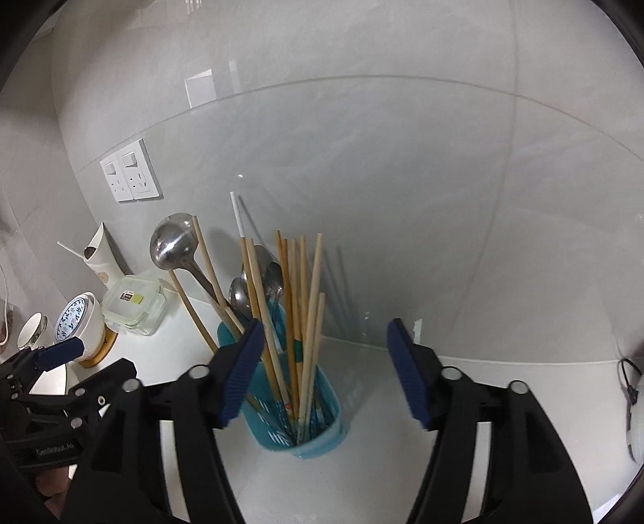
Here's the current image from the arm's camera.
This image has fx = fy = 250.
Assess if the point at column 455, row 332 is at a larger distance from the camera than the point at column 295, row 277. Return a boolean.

True

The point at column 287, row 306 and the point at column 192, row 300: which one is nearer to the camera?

When the point at column 287, row 306 and the point at column 192, row 300 are compared by distance to the camera, the closer is the point at column 287, row 306.

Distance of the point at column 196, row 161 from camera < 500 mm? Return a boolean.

True

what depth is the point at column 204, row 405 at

In this image, the depth of the point at column 204, row 405 is roughly 63 mm.

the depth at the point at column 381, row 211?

From where the picture was taken, the point at column 381, row 211 is about 203 mm away.

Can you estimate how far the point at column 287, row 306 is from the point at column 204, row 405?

The real-world distance between the point at column 204, row 405 and the point at column 287, row 306 is approximately 155 mm.

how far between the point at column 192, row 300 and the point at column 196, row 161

Taking depth into account, the point at column 192, row 300 and the point at column 196, row 161 are 335 mm apart.

